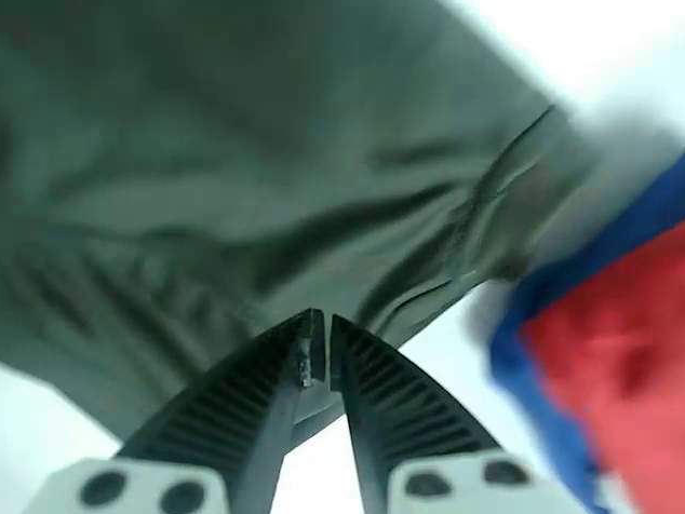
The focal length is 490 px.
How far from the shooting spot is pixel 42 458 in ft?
0.625

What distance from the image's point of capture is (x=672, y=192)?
16.1cm

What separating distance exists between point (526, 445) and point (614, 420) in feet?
0.268

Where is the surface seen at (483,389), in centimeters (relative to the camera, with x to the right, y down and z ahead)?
(5.7, 5.3, 19.5)

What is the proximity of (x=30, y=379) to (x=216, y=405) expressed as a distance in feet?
0.411

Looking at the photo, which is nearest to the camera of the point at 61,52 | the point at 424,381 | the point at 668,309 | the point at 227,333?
the point at 424,381

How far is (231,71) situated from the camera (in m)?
0.157

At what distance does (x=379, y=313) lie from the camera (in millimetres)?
183

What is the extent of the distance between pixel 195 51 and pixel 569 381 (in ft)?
0.493

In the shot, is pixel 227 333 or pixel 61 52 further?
pixel 227 333

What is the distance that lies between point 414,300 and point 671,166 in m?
0.103

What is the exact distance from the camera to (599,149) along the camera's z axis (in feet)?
0.564

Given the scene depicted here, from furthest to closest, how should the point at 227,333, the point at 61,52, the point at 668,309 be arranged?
the point at 227,333, the point at 61,52, the point at 668,309

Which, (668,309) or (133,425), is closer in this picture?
(668,309)

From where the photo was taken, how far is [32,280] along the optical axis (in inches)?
6.75

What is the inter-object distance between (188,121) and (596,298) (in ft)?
0.448

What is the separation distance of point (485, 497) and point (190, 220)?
0.132 meters

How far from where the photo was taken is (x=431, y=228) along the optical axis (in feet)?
0.576

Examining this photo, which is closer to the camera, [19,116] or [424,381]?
[424,381]

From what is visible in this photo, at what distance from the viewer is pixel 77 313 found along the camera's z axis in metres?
0.176

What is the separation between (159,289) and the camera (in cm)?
17.6

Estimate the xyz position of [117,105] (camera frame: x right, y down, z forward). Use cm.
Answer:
(-7.2, -4.9, 15.8)

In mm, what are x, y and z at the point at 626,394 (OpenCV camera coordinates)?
(74, 36, 126)
